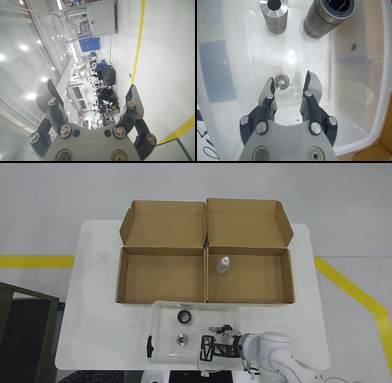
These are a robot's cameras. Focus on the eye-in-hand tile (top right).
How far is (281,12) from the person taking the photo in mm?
92

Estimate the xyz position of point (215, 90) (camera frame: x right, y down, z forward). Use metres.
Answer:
(-0.163, 0.028, 0.145)

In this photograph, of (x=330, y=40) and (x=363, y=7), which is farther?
(x=330, y=40)

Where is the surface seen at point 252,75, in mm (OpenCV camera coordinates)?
(-82, -5, 150)

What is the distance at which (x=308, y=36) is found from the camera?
14.8 cm

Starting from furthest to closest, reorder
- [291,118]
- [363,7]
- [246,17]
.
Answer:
[291,118] → [246,17] → [363,7]

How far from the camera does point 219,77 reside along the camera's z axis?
0.464 feet

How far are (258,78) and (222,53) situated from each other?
0.09 meters

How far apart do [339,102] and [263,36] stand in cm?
21.0

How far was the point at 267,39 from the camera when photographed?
0.467 feet

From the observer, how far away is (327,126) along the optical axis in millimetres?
64

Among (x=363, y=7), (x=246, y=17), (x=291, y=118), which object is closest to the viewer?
(x=363, y=7)

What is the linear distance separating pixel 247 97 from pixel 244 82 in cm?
3.4

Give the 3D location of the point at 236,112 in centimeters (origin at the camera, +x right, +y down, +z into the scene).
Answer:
(-12.6, 7.9, 15.9)

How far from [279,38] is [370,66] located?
153mm

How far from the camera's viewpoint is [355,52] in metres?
0.11

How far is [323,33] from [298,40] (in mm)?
50

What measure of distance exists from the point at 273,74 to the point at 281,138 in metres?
0.12

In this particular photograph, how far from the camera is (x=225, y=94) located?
5.87 inches

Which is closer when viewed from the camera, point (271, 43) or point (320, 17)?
point (320, 17)

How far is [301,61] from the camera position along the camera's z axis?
155mm

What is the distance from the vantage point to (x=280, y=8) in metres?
0.09

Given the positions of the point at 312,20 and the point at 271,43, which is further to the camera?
the point at 271,43
